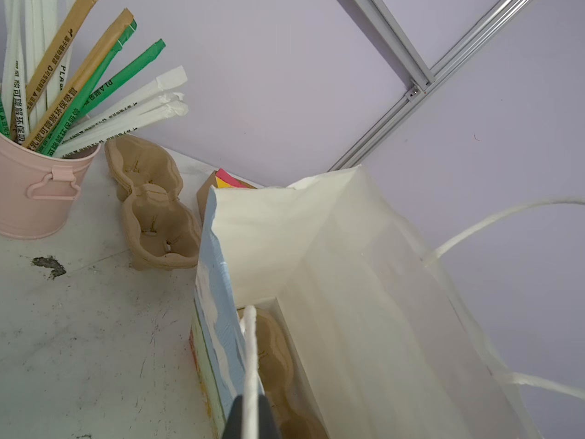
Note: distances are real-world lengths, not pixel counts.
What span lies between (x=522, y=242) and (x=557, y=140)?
173mm

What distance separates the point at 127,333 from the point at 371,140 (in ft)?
2.274

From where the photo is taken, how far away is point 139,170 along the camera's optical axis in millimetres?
463

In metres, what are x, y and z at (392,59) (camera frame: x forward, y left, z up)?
(0.679, -0.196, 0.299)

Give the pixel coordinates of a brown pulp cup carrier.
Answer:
[274,348]

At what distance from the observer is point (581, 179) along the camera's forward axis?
58.4 cm

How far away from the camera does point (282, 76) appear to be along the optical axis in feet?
2.002

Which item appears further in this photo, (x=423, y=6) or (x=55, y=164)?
(x=423, y=6)

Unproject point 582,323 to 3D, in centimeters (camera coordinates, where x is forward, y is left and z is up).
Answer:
(54.6, -45.0, -15.5)

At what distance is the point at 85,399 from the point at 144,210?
21.4 centimetres

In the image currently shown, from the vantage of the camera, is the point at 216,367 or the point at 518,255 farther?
the point at 518,255

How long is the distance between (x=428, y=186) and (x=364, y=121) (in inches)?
8.15

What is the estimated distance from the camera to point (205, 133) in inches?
24.69

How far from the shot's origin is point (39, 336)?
25.7 centimetres

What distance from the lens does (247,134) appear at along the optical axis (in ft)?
2.210

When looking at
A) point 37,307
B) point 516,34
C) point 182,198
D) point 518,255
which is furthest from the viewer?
point 516,34

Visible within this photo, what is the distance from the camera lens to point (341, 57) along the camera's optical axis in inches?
24.94

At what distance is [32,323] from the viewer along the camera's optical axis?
0.259 meters
